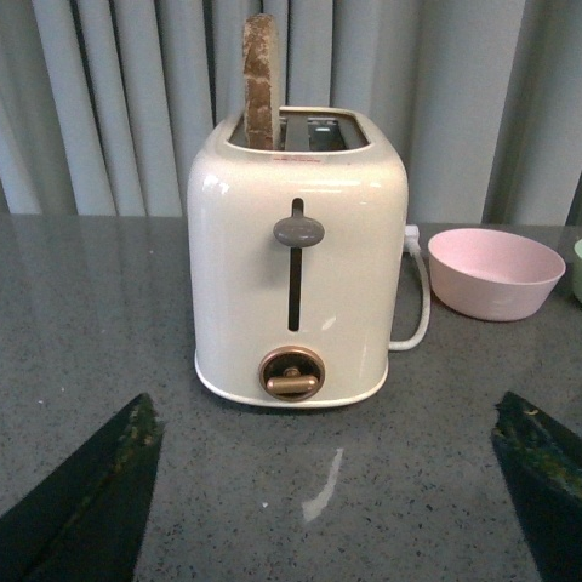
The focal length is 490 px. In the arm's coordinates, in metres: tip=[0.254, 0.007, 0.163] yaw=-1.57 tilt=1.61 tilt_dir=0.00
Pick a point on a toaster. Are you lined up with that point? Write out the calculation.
Toaster: pixel (296, 224)
Spot straight below the gripper: below the picture
Gap right in the picture: about 0.003 m
Gap up in the picture: about 0.137 m
Picture right, in the arm's axes = (cos(yaw), sin(yaw)) = (cos(-1.57), sin(-1.57)) = (0.001, -1.000)
Picture up, in the arm's axes = (-sin(yaw), cos(yaw)) = (1.000, 0.001)
Move = gap right * picture right + gap up * picture up = 0.003 * (0.001, -1.000) + 0.137 * (1.000, 0.001) = (0.137, -0.003) m
Goal = tip + move = (0.254, 0.007) + (0.137, -0.003) = (0.391, 0.004) m
Length of the move = sqrt(0.137^2 + (-0.003)^2) = 0.137 m
Lined up (within 0.02 m)? 0.137 >= 0.02, so no
